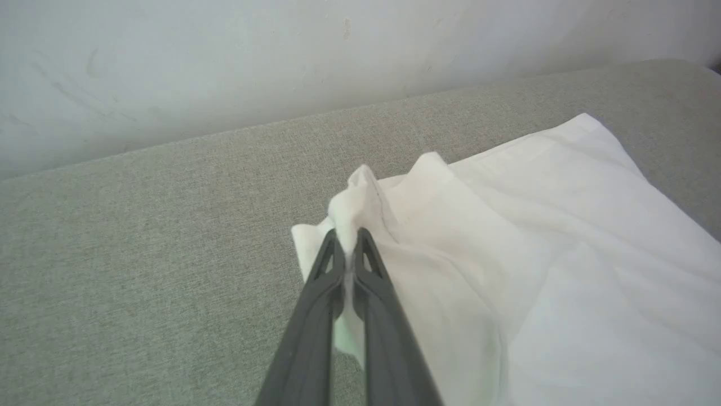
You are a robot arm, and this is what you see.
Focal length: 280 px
For my depth test, please say which of pixel [286, 246] and pixel [287, 154] is the farther object.
(a) pixel [287, 154]
(b) pixel [286, 246]
Answer:
a
From where the camera is, is pixel [480, 330] the more distant one compared to pixel [546, 238]?
(a) Yes
(b) No
Answer:
b
How far away does pixel [592, 47] sit from the point where this was shot?
(a) 10.2 inches
(b) 21.3 inches
(c) 7.0 inches
(d) 14.7 inches
Answer:
d
Guess how far pixel [385, 17] is from the lens.
(a) 10.2 inches
(b) 17.9 inches
(c) 31.7 inches
(d) 5.8 inches
Answer:
a
what depth is pixel [246, 123] at
(a) 43.5 inches
(b) 79.2 inches
(c) 13.2 inches
(d) 23.9 inches
Answer:
c
Pixel [592, 47] and pixel [246, 123]: distance?
(a) 35.5 inches
(b) 19.0 inches
(c) 66.4 inches
(d) 124.0 inches
Answer:
b
I'd like to know the distance between pixel [385, 17] and pixel [286, 246].
(a) 9.0 inches
(b) 4.1 inches
(c) 1.9 inches
(d) 0.9 inches
Answer:
a
